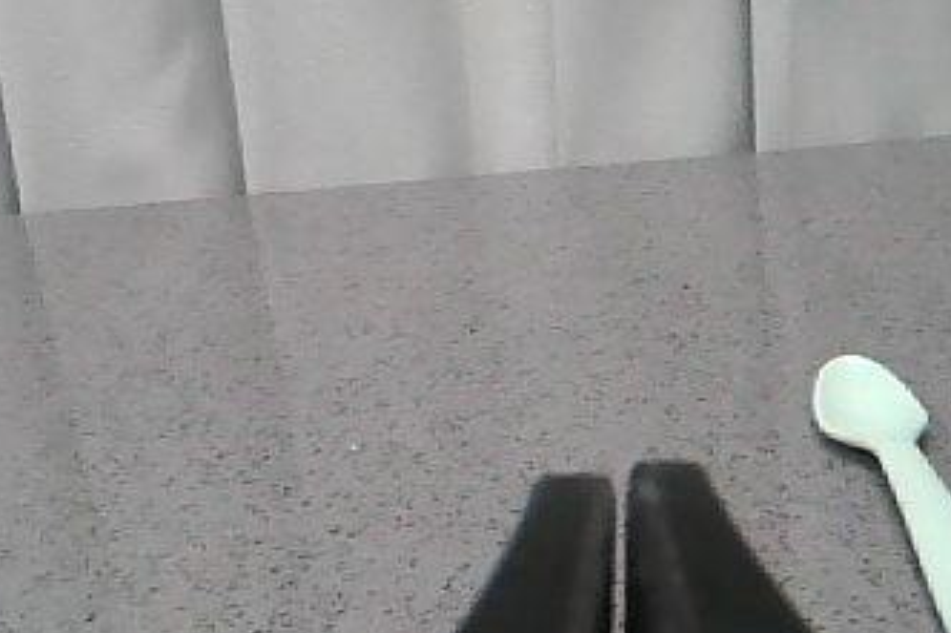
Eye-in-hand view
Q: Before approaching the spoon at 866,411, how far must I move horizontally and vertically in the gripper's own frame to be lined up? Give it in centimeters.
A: 8 centimeters right, 14 centimeters down
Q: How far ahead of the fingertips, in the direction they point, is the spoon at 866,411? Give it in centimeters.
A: Around 27 centimeters
